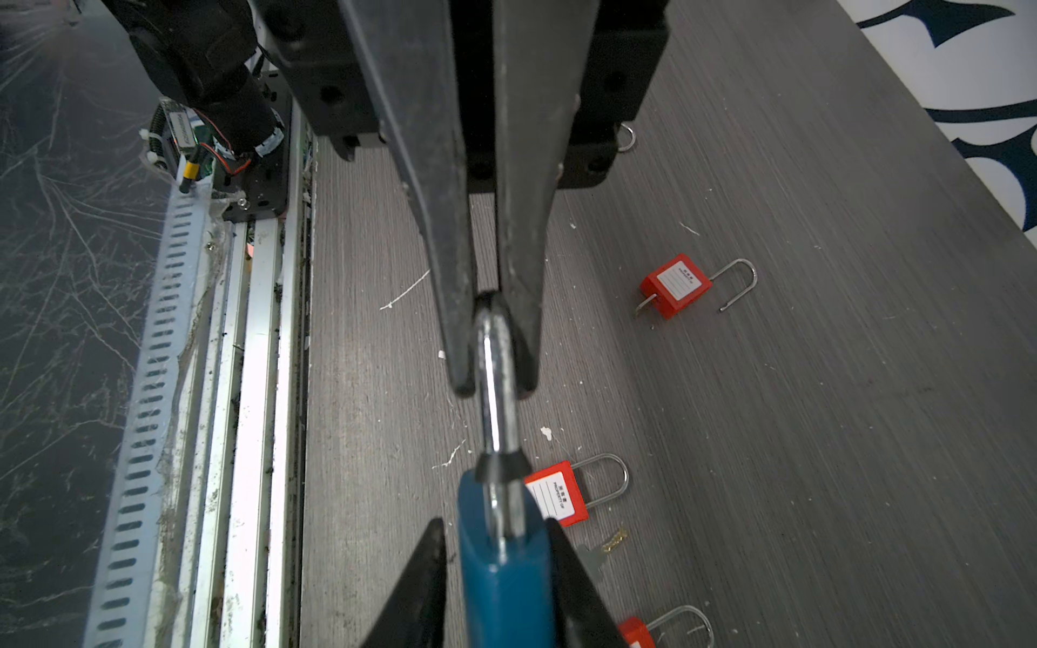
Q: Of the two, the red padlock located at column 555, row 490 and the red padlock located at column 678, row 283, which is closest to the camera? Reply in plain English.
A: When the red padlock located at column 555, row 490 and the red padlock located at column 678, row 283 are compared by distance to the camera, the closer is the red padlock located at column 555, row 490.
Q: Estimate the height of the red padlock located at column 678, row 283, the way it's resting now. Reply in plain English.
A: The red padlock located at column 678, row 283 stands 23 mm high.
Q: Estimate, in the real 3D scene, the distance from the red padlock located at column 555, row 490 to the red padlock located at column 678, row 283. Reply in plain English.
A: distance from the red padlock located at column 555, row 490 to the red padlock located at column 678, row 283 is roughly 195 mm
